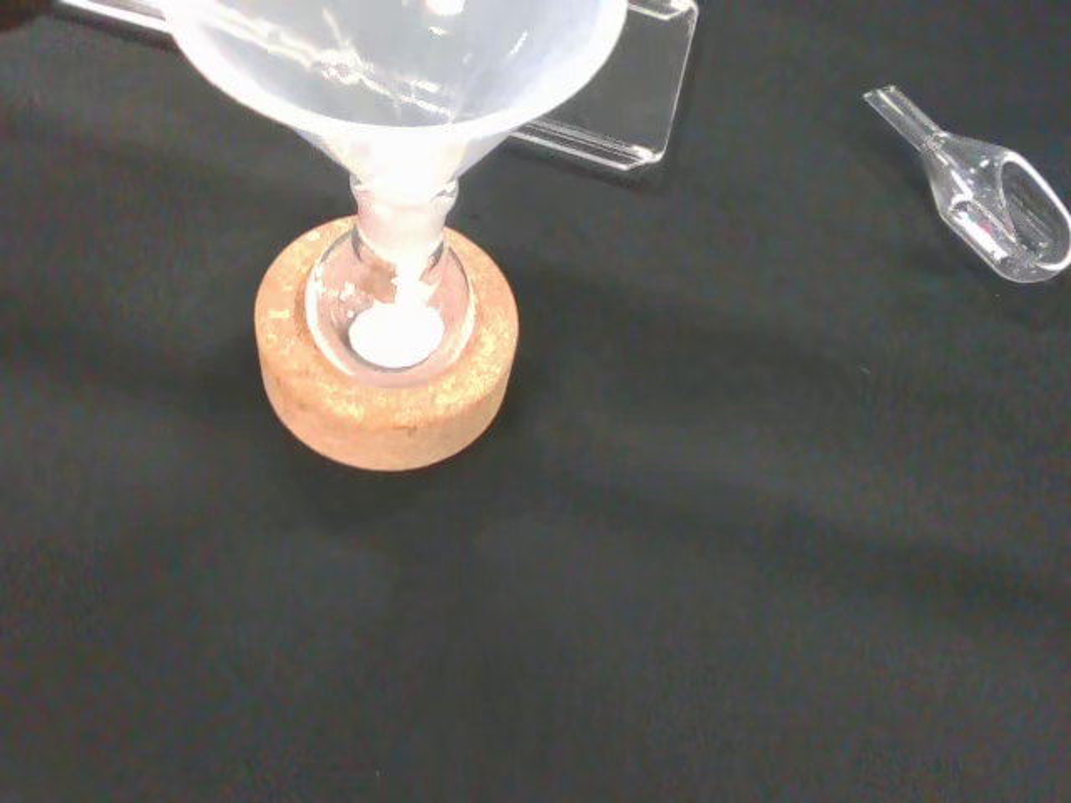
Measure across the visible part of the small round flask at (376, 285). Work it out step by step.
Real size ~ 4.7 cm
Edge pixels: (307, 285), (469, 285)
Size in pixels = 469 - 307 = 162 px
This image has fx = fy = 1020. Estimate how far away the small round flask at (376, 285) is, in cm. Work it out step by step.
Distance from the camera = focal length * real size / size in pixels = 1020 * 4.7 / 162 = 29.6 cm
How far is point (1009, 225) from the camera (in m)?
0.402
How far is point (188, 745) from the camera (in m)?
0.266
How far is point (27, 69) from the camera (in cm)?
36.5
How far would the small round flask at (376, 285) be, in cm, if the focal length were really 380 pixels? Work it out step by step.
Distance from the camera = focal length * real size / size in pixels = 380 * 4.7 / 162 = 11.0 cm
